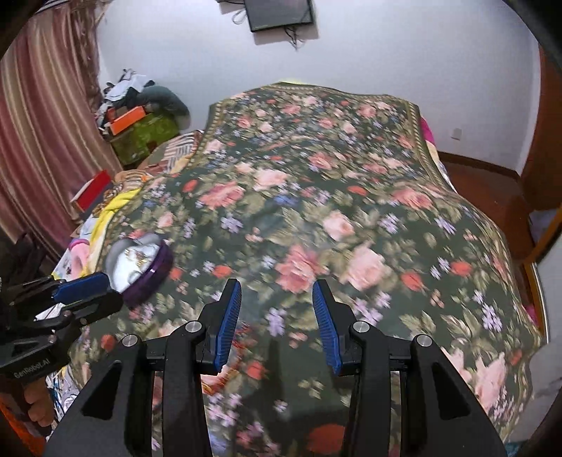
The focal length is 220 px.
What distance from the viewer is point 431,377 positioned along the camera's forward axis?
4.5 centimetres

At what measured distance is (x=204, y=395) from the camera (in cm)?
14.6

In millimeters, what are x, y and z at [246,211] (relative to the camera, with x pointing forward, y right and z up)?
(266, -34, 26)

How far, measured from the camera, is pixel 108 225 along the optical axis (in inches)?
14.16

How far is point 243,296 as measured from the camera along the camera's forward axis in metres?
0.218

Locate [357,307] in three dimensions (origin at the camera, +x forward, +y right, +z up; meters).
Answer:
(0.155, 0.065, -0.059)

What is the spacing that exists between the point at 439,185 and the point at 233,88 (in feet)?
4.804

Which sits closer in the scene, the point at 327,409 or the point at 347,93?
the point at 327,409

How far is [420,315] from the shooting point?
0.122 meters

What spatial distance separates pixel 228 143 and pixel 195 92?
123.4 cm

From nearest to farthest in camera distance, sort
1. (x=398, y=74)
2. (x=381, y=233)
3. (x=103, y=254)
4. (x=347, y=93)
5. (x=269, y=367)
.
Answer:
1. (x=269, y=367)
2. (x=381, y=233)
3. (x=103, y=254)
4. (x=347, y=93)
5. (x=398, y=74)

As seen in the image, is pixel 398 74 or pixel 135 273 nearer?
pixel 135 273

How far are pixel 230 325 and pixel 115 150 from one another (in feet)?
6.422

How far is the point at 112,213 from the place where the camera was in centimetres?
47.0

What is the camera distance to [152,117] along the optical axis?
4.225ft

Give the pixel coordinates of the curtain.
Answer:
(38, 140)

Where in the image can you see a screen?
(279, 13)

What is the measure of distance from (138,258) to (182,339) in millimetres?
230

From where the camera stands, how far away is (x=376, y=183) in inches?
11.83
